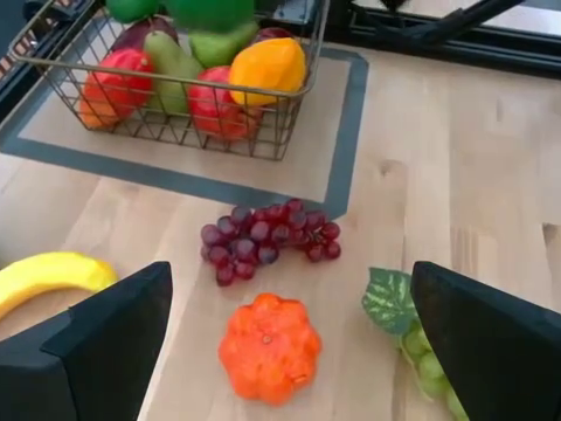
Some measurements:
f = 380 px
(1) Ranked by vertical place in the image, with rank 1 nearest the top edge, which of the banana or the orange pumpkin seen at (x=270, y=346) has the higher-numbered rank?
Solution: The orange pumpkin.
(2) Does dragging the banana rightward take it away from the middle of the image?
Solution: No.
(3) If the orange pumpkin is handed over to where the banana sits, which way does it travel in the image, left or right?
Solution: Left.
